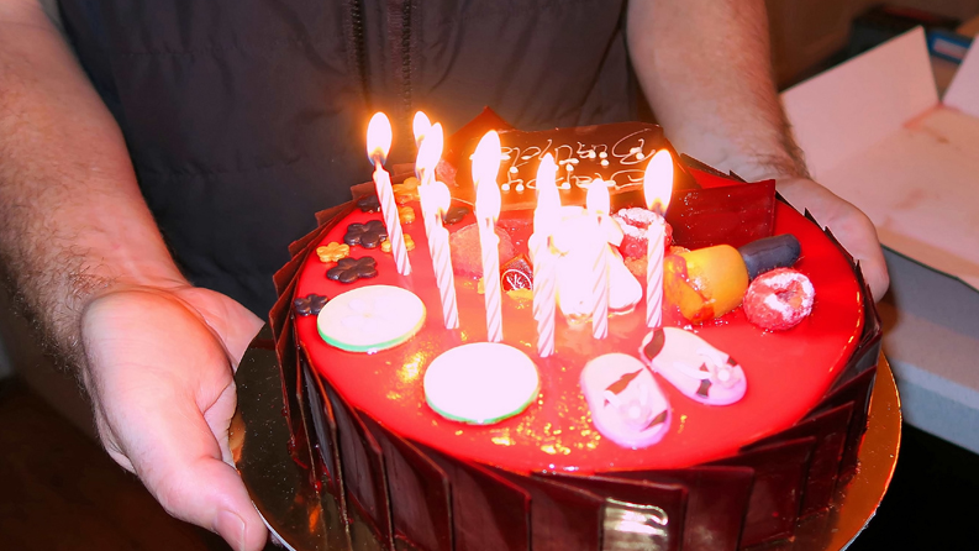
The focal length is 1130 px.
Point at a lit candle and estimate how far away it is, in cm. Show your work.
Pixel: (489, 226)
Opposite edges: (487, 134), (494, 342)
Size in pixels = √((494 − 487)² + (342 − 134)²) = 208 px
Actual size ≈ 8.3 cm
Depth = focal length × actual size / size in pixels = 1130 × 8.3 / 208 = 45.1 cm
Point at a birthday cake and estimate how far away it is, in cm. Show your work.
Pixel: (587, 402)
Opposite edges: (280, 352), (872, 379)
Size in pixels = √((872 − 280)² + (379 − 352)²) = 593 px
Actual size ≈ 23.0 cm
Depth = focal length × actual size / size in pixels = 1130 × 23.0 / 593 = 43.8 cm
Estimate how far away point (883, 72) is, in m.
0.722
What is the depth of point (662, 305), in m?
0.465
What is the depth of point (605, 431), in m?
0.413
